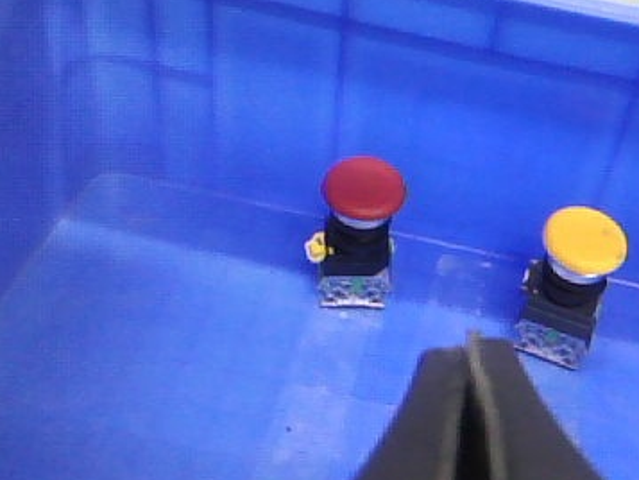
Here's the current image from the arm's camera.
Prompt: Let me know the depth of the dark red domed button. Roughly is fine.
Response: Maybe 40 cm.

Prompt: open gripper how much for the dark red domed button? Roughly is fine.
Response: Probably around 4 cm.

